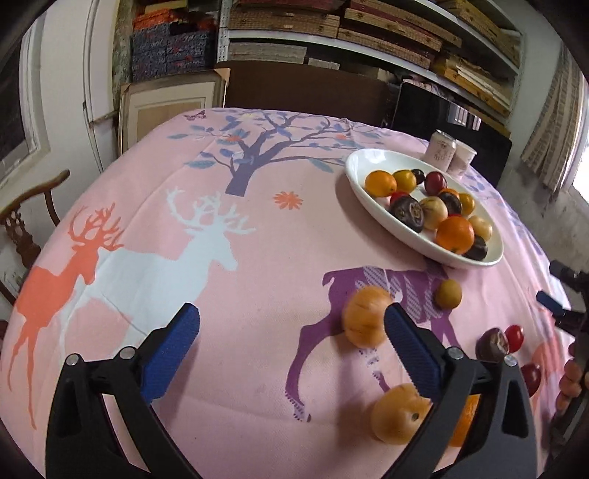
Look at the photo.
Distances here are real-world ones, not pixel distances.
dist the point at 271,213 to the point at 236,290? 3.8 inches.
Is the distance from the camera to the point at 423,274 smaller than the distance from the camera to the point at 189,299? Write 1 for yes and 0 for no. 0
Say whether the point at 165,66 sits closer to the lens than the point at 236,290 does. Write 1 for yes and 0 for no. 0
